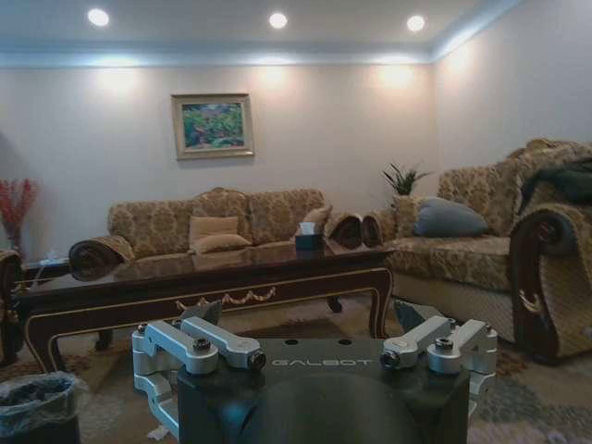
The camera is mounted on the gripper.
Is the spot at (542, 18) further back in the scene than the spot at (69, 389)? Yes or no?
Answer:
yes
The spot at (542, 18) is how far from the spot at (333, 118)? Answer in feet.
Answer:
~6.6 ft
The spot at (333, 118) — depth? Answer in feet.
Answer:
~13.4 ft
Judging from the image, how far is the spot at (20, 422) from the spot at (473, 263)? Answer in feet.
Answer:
~6.2 ft
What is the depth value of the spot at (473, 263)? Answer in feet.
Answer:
~5.9 ft
